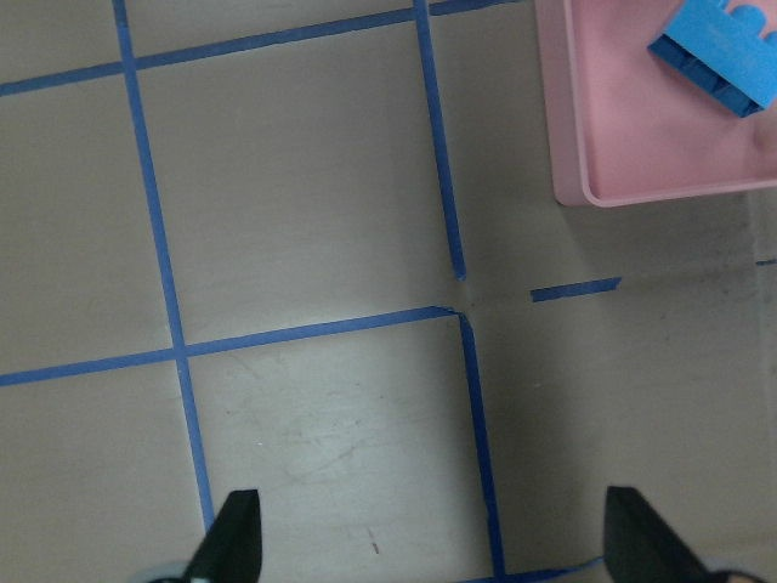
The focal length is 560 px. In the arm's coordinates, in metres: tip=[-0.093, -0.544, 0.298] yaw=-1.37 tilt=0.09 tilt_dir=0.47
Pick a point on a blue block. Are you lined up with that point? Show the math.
Blue block: at (713, 45)
Spot straight below the gripper: (418, 351)
Offset right in the image: about 0.217 m
Offset up in the image: about 0.225 m
Image right, in the arm's axes = (cos(yaw), sin(yaw)) = (cos(-1.37), sin(-1.37)) = (0.199, -0.980)
Image up, in the arm's axes = (-sin(yaw), cos(yaw)) = (0.980, 0.199)
Move = offset right * image right + offset up * image up = 0.217 * (0.199, -0.980) + 0.225 * (0.980, 0.199) = (0.264, -0.168) m
New position = tip + move = (-0.093, -0.544) + (0.264, -0.168) = (0.171, -0.712) m
Length of the move = sqrt(0.264^2 + (-0.168)^2) = 0.313 m
Lined up (within 0.02 m)? 0.313 >= 0.02, so no
